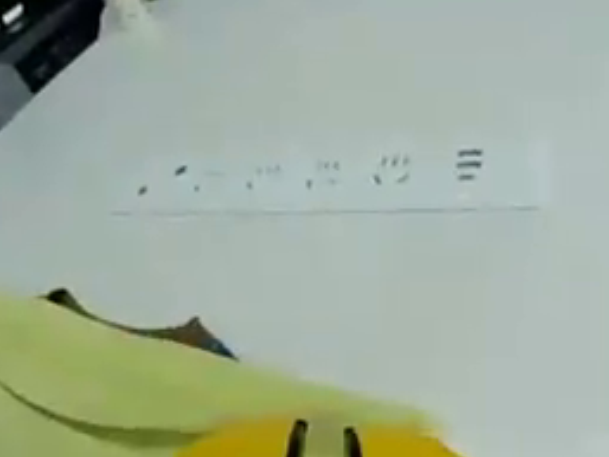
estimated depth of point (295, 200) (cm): 28.5
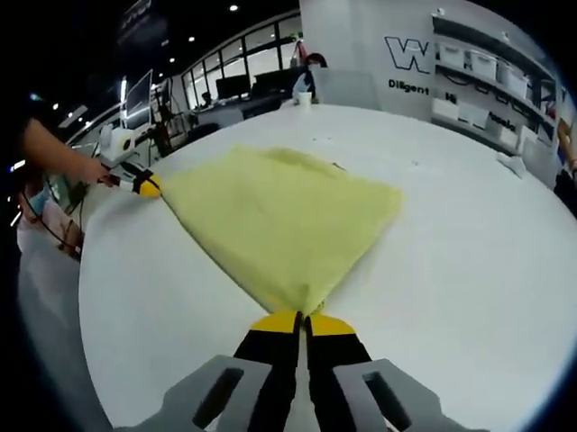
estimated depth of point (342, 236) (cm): 17.1
